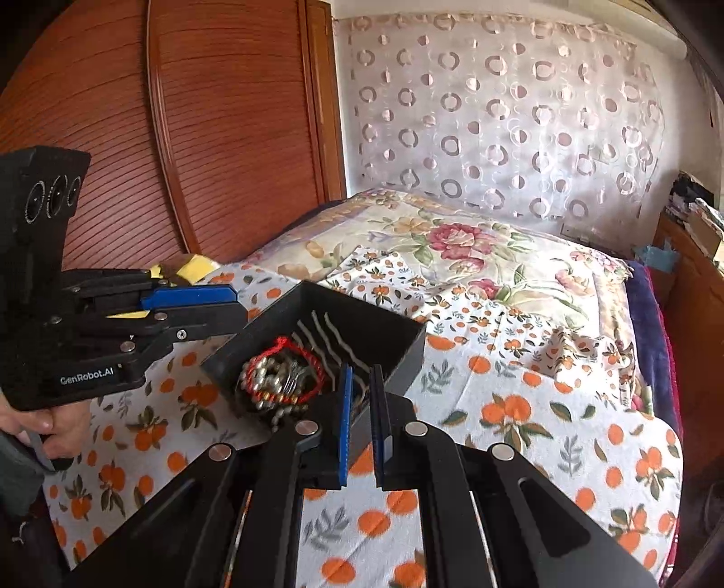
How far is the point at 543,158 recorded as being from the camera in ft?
4.321

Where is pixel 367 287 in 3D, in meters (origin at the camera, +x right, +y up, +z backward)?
(0.019, 0.049, -0.763)

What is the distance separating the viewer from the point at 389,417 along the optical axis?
8.7 centimetres

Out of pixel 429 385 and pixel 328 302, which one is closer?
pixel 429 385

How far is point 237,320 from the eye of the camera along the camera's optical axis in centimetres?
14.3

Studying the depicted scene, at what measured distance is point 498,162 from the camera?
1512mm

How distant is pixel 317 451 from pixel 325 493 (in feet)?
0.408

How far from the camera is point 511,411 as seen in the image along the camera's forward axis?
19.3cm

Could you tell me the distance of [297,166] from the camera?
3.595ft

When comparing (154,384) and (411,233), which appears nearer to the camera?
(154,384)

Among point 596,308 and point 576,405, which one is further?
point 596,308

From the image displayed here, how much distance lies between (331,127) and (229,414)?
217.2 centimetres

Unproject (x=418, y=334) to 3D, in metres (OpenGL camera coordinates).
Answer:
(0.041, -0.021, -0.193)

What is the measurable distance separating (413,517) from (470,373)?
0.432ft

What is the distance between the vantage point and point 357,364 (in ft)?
0.709

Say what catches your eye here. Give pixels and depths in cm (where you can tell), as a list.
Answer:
- red cord bracelet (308,358)
- black open box (362,317): 23.0 cm
- orange-print cloth (521,407): 19.3 cm
- wooden wardrobe (204,136): 68.3 cm

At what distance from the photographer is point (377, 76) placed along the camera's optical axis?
1.528 metres

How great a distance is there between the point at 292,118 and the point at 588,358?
4.279 ft
